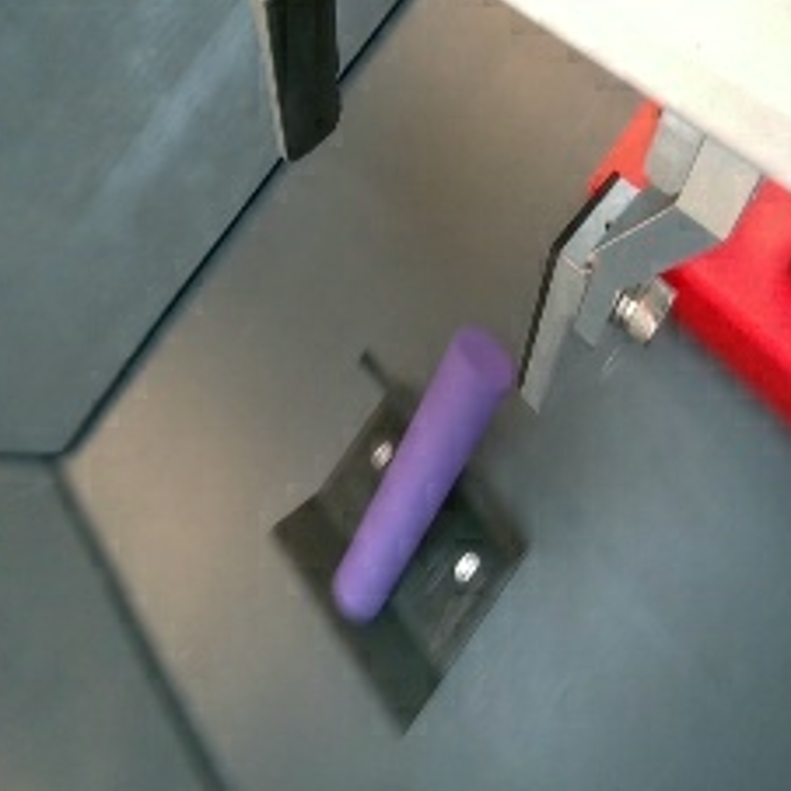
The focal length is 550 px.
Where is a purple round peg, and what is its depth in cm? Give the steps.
Position in the image: (474, 372)
Opposite edges: (393, 462), (445, 491)
Apparent size = √((445 - 393)² + (491 - 462)²) = 60 px
Physical size ≈ 2.9 cm
Distance from the camera = focal length · physical size / apparent size = 550 · 2.9 / 60 = 26.6 cm
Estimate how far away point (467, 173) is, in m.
0.401
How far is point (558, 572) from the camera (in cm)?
33.3
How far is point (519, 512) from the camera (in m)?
0.346
